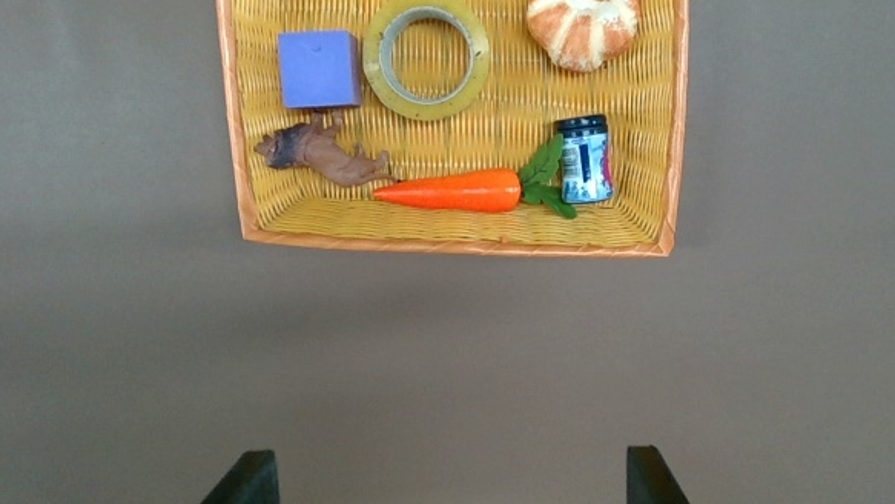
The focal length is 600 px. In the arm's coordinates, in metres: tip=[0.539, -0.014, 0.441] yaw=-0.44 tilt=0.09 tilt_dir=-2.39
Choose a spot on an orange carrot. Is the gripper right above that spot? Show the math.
Orange carrot: at (487, 191)
Spot straight below the gripper: (492, 216)
Offset right in the image ≈ -0.004 m
Offset up in the image ≈ 0.025 m
Image right, in the arm's axes = (cos(yaw), sin(yaw)) = (cos(-0.44), sin(-0.44)) = (0.905, -0.426)
Image up, in the arm's axes = (-sin(yaw), cos(yaw)) = (0.426, 0.905)
Move = offset right × image right + offset up × image up = -0.004 × (0.905, -0.426) + 0.025 × (0.426, 0.905) = (0.007, 0.024) m
Target = tip + move = (0.539, -0.014) + (0.007, 0.024) = (0.546, 0.010) m
Distance to move = √(0.007² + 0.024²) = 0.025 m
Lined up (within 0.02 m)? 0.025 ≥ 0.02, so no
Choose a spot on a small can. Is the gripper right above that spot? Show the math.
Small can: at (587, 175)
Spot straight below the gripper: (492, 216)
Offset right in the image ≈ 0.088 m
Offset up in the image ≈ 0.039 m
Image right, in the arm's axes = (cos(yaw), sin(yaw)) = (cos(-0.44), sin(-0.44)) = (0.905, -0.426)
Image up, in the arm's axes = (-sin(yaw), cos(yaw)) = (0.426, 0.905)
Move = offset right × image right + offset up × image up = 0.088 × (0.905, -0.426) + 0.039 × (0.426, 0.905) = (0.096, -0.002) m
Target = tip + move = (0.539, -0.014) + (0.096, -0.002) = (0.635, -0.016) m
Distance to move = √(0.096² + (-0.002)²) = 0.096 m
Lined up (within 0.02 m)? 0.096 ≥ 0.02, so no
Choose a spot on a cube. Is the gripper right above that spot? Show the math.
Cube: at (317, 60)
Spot straight below the gripper: (492, 216)
Offset right in the image ≈ -0.146 m
Offset up in the image ≈ 0.142 m
Image right, in the arm's axes = (cos(yaw), sin(yaw)) = (cos(-0.44), sin(-0.44)) = (0.905, -0.426)
Image up, in the arm's axes = (-sin(yaw), cos(yaw)) = (0.426, 0.905)
Move = offset right × image right + offset up × image up = -0.146 × (0.905, -0.426) + 0.142 × (0.426, 0.905) = (-0.072, 0.191) m
Target = tip + move = (0.539, -0.014) + (-0.072, 0.191) = (0.467, 0.177) m
Distance to move = √((-0.072)² + 0.191²) = 0.204 m
Lined up (within 0.02 m)? 0.204 ≥ 0.02, so no
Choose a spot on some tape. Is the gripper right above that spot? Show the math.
Tape: at (416, 6)
Spot straight below the gripper: (492, 216)
Offset right in the image ≈ -0.061 m
Offset up in the image ≈ 0.187 m
Image right, in the arm's axes = (cos(yaw), sin(yaw)) = (cos(-0.44), sin(-0.44)) = (0.905, -0.426)
Image up, in the arm's axes = (-sin(yaw), cos(yaw)) = (0.426, 0.905)
Move = offset right × image right + offset up × image up = -0.061 × (0.905, -0.426) + 0.187 × (0.426, 0.905) = (0.024, 0.195) m
Target = tip + move = (0.539, -0.014) + (0.024, 0.195) = (0.563, 0.181) m
Distance to move = √(0.024² + 0.195²) = 0.196 m
Lined up (within 0.02 m)? 0.196 ≥ 0.02, so no
